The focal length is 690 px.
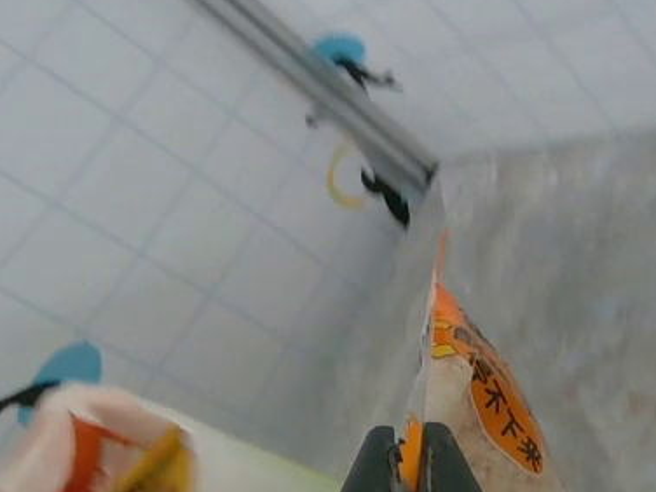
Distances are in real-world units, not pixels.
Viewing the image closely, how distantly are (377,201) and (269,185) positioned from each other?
133 mm

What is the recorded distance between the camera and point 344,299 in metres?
0.747

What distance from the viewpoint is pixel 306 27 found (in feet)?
2.162

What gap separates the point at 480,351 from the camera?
0.125 m

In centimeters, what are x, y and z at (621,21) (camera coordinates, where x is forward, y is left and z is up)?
(44.7, -20.3, 15.5)

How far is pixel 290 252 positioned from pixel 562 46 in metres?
0.344

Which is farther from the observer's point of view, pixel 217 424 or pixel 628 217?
pixel 217 424

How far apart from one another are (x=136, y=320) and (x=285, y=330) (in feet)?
0.489

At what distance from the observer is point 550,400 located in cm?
43.8

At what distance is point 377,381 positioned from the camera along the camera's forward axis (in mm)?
598

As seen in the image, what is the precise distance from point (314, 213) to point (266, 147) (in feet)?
0.286

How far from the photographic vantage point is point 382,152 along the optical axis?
75.1 cm

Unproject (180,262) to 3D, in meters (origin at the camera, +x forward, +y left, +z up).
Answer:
(0.660, 0.137, -0.015)

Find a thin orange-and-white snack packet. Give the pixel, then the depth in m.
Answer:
(492,407), 0.121 m

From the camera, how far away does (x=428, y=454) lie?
8.2cm

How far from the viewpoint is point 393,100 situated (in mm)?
699

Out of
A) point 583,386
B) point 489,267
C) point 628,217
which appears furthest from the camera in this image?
point 489,267

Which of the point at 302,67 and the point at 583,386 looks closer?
the point at 583,386
